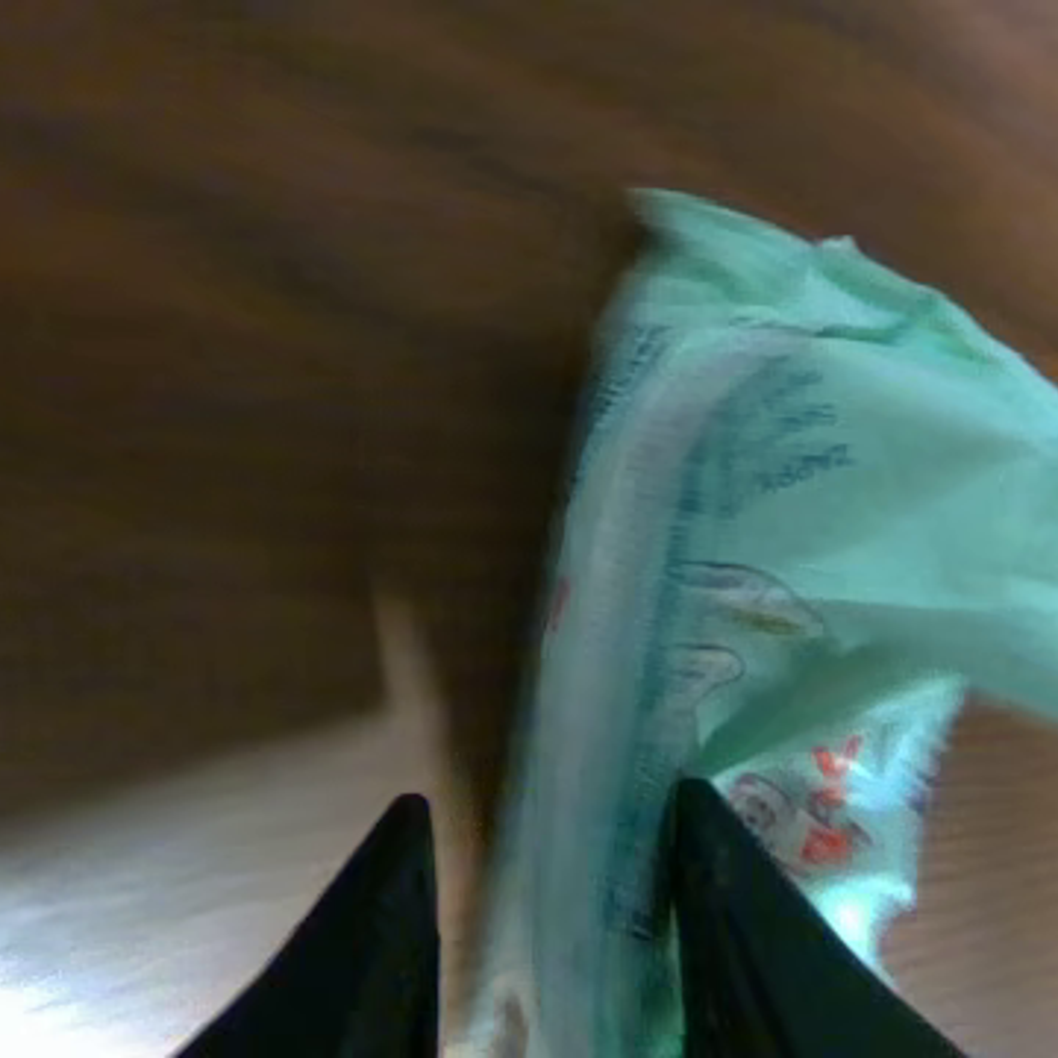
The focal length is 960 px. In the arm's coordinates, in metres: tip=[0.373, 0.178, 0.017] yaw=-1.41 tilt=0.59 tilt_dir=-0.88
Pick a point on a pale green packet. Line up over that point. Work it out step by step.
Pale green packet: pixel (850, 542)
Going straight down, the gripper lands at: (524, 869)
Offset right in the image ~ 0.049 m
Offset up in the image ~ 0.028 m
Image right, in the arm's axes = (cos(yaw), sin(yaw)) = (cos(-1.41), sin(-1.41)) = (0.160, -0.987)
Image up, in the arm's axes = (-sin(yaw), cos(yaw)) = (0.987, 0.160)
Move = offset right * image right + offset up * image up = 0.049 * (0.160, -0.987) + 0.028 * (0.987, 0.160) = (0.035, -0.044) m
New position = tip + move = (0.373, 0.178) + (0.035, -0.044) = (0.408, 0.134) m
Distance to move = sqrt(0.035**2 + (-0.044)**2) = 0.056 m
Lined up already (within 0.02 m)? 0.056 >= 0.02, so no
